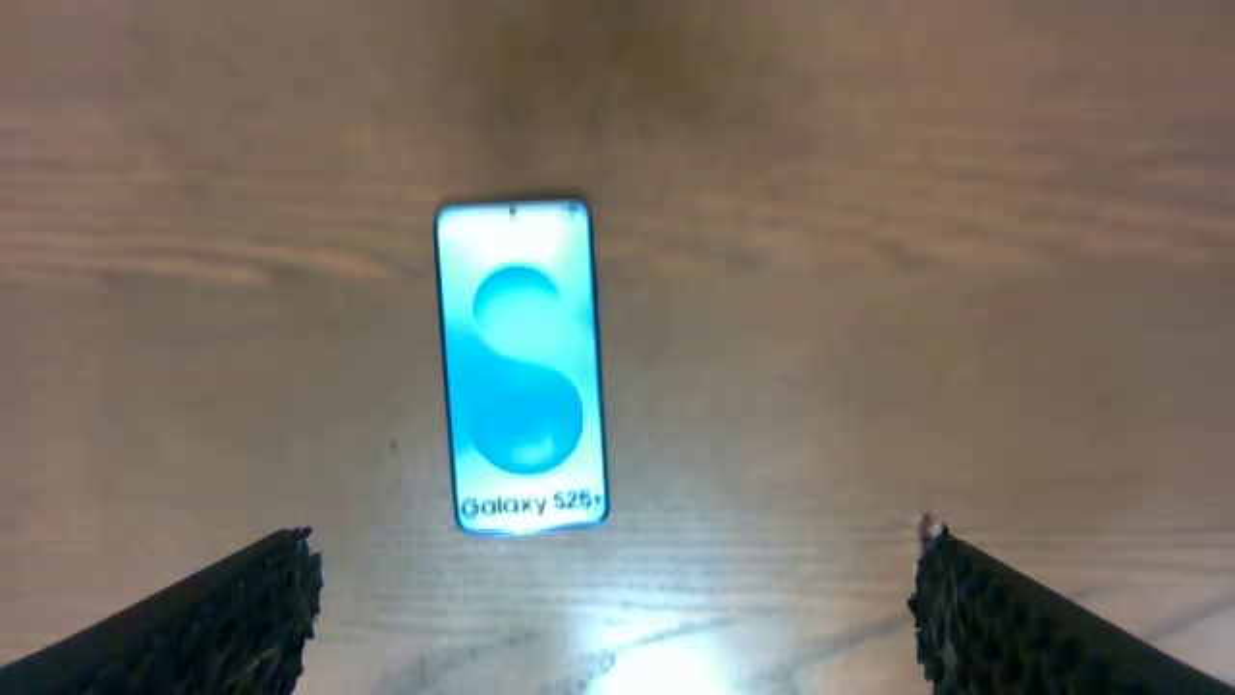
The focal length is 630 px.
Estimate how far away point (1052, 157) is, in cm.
32.9
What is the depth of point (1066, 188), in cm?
33.1
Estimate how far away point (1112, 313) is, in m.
0.336
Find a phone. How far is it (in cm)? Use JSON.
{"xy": [516, 259], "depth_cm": 29.9}
